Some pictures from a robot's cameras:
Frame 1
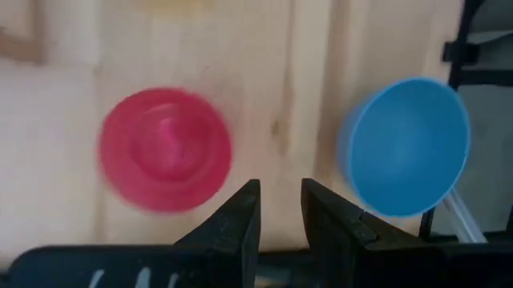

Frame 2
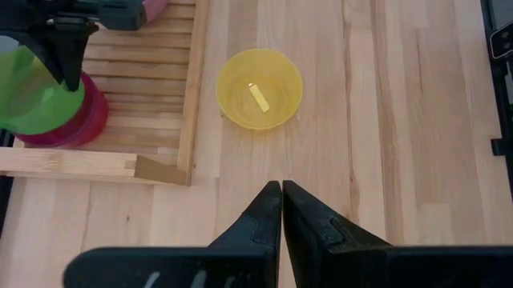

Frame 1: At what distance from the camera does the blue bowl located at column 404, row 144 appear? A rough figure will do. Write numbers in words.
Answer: Fourteen inches
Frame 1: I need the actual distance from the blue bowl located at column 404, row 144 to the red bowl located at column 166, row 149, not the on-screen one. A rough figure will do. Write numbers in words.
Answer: Twelve inches
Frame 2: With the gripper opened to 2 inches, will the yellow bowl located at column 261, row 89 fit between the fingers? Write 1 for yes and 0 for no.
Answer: 0
